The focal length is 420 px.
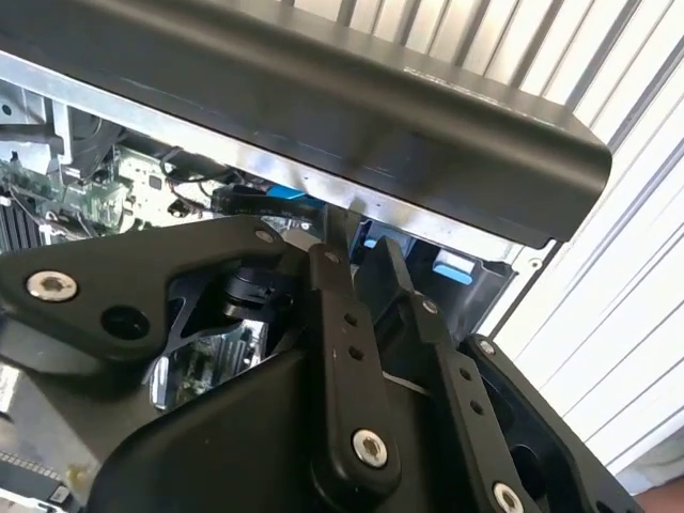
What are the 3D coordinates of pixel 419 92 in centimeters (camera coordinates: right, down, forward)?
(2.6, -5.5, 14.1)

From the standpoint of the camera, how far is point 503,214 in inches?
5.86

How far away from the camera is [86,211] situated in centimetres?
38.5

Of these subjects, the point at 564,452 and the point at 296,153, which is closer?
the point at 564,452

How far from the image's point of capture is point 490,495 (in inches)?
2.51

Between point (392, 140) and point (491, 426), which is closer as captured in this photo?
point (491, 426)

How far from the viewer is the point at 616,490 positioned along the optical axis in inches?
3.18

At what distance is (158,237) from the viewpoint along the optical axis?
0.088 m

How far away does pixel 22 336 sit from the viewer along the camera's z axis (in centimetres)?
6.1

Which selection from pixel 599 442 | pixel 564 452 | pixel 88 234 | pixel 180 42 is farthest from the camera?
pixel 599 442

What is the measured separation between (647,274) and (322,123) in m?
0.320

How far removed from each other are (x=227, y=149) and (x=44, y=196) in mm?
325

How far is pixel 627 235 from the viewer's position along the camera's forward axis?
0.321 m

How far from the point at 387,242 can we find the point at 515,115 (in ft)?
0.199

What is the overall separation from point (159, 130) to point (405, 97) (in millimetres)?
92

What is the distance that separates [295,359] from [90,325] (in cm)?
3.6

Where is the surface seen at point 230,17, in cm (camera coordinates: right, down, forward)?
(-3.8, -8.1, 14.2)

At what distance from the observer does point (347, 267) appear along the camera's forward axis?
0.120m

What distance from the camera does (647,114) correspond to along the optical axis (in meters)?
0.275

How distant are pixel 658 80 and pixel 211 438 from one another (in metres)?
0.329

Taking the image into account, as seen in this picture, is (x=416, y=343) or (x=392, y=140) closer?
(x=416, y=343)

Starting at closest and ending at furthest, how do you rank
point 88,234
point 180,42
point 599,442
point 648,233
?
1. point 180,42
2. point 648,233
3. point 88,234
4. point 599,442

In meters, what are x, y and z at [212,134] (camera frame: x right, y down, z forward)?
(-0.048, -0.045, 0.155)
